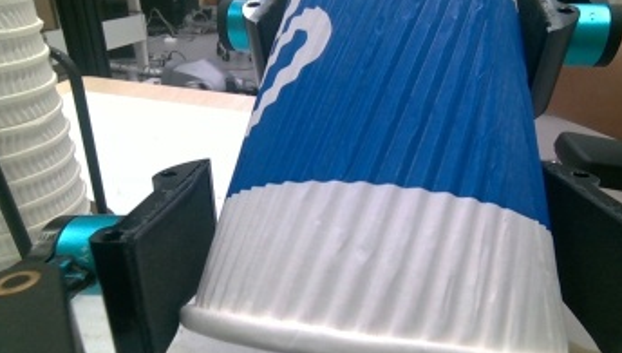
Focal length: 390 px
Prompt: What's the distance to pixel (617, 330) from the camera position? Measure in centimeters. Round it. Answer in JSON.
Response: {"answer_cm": 7}

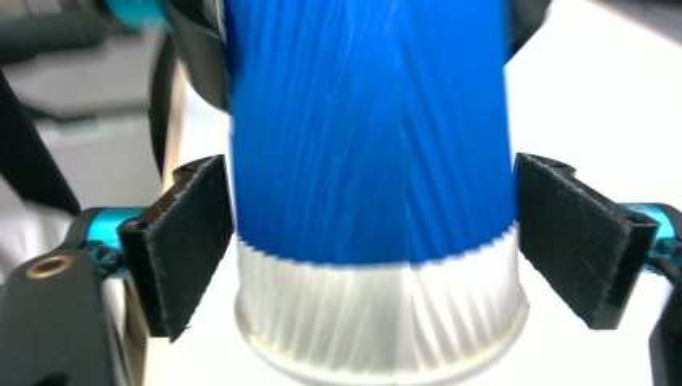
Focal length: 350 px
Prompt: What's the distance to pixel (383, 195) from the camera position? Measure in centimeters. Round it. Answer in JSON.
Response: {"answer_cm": 7}

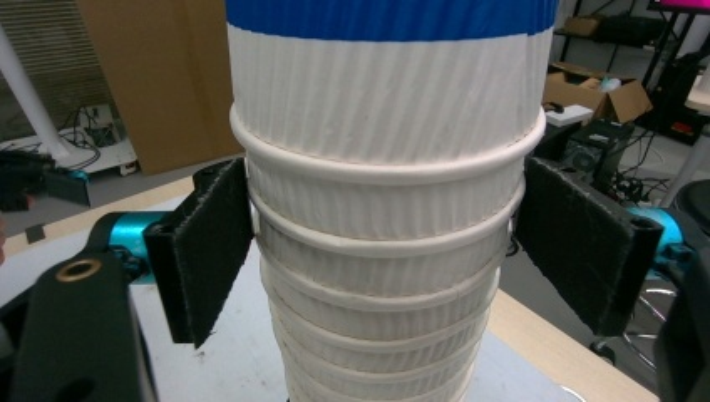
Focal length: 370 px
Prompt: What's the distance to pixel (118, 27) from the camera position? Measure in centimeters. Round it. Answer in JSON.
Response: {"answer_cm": 150}

